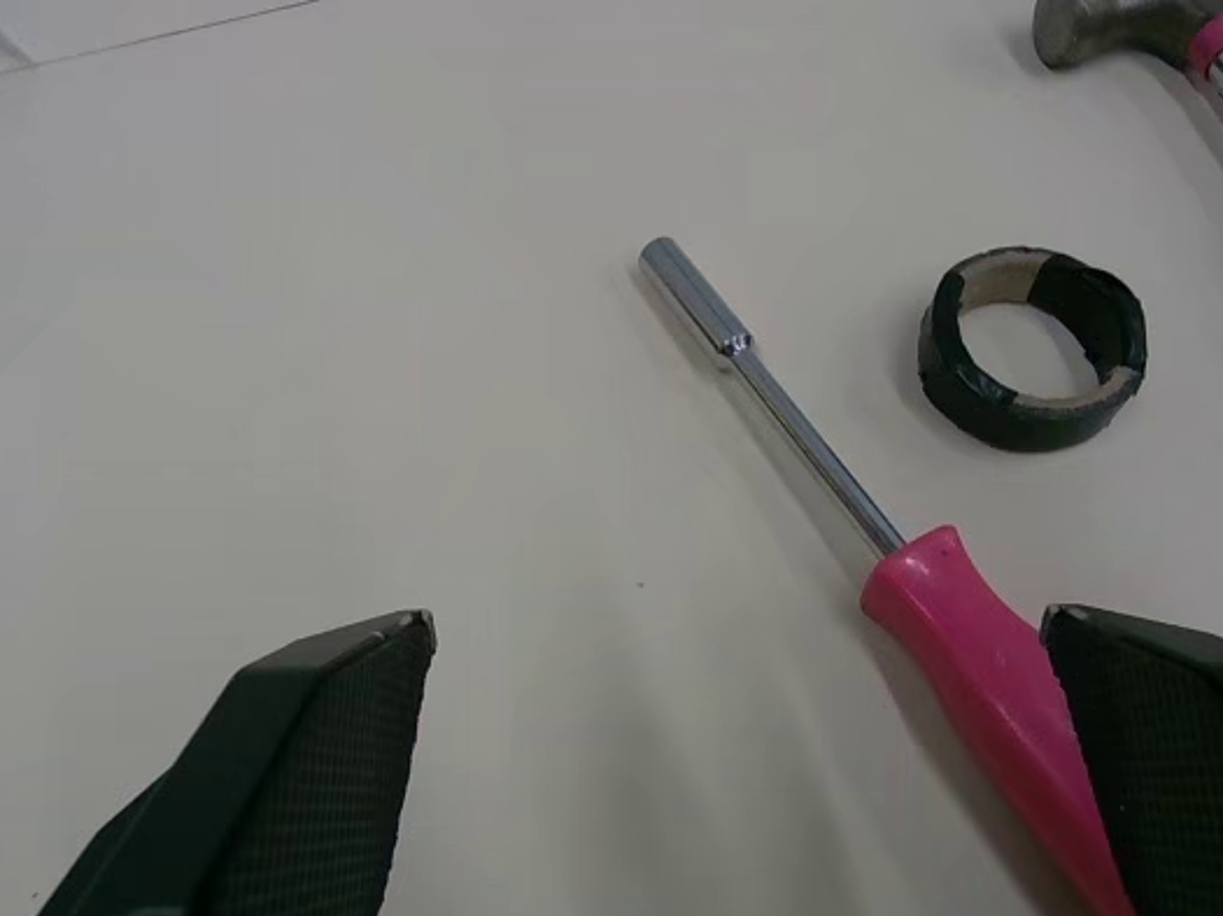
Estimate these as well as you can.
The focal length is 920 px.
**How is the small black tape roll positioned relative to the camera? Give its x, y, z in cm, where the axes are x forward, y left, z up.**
18.9, -8.2, 5.9

